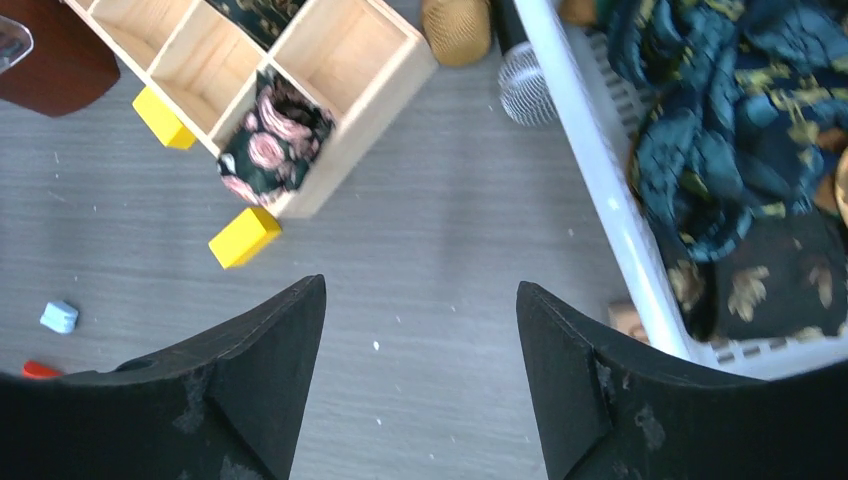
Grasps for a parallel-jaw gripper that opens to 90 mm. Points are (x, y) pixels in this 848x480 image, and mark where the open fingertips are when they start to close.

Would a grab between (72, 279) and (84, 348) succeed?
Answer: No

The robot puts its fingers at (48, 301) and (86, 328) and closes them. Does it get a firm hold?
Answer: Yes

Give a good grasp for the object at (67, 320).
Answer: [[60, 282], [72, 350]]

